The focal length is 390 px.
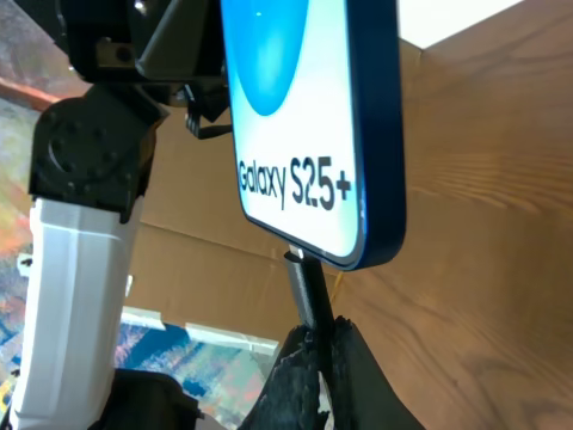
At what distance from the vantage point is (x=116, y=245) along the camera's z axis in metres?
0.260

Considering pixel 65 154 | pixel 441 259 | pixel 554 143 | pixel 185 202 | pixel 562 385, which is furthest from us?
pixel 185 202

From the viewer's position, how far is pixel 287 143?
0.079 m

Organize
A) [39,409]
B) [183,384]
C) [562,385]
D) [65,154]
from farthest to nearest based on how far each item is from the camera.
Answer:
[183,384]
[562,385]
[39,409]
[65,154]

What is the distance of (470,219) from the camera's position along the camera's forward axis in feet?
1.899

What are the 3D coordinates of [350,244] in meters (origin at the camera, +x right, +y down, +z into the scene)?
(0.010, 0.005, 0.060)

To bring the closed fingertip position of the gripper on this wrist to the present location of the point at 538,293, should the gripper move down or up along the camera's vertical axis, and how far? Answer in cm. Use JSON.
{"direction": "down", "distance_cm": 5.7}

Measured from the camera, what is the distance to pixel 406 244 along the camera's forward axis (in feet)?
2.415

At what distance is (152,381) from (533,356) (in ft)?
1.314

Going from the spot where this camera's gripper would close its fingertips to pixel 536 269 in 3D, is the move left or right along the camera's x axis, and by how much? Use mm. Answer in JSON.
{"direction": "right", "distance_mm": 293}

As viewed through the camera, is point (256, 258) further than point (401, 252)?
Yes

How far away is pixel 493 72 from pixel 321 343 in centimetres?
70.1

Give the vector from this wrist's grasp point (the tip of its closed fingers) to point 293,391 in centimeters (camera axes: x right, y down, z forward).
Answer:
(-0.5, -0.5, -3.0)

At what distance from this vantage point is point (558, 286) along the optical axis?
40.8 centimetres

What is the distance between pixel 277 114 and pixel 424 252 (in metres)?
0.646

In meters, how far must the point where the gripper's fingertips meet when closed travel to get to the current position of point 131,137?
0.187

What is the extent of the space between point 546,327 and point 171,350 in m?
0.827

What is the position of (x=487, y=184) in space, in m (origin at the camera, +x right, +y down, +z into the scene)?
(0.305, -0.046, 0.566)

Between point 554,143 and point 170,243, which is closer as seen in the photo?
point 554,143

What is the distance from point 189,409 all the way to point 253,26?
35.7 cm

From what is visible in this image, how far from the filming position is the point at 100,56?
0.164m

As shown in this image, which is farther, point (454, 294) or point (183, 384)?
point (183, 384)

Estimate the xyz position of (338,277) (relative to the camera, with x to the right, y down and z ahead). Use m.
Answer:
(0.135, 0.162, 0.996)

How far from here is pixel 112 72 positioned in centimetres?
16.5

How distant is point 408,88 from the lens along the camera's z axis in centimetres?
93.2

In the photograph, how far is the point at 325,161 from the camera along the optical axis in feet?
0.211
